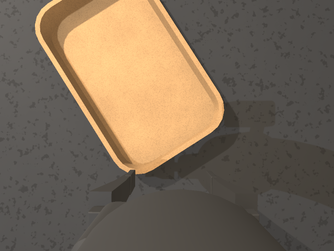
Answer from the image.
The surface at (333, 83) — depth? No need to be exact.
17 centimeters
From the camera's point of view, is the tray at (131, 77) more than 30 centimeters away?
No
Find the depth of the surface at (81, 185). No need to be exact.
17 centimeters
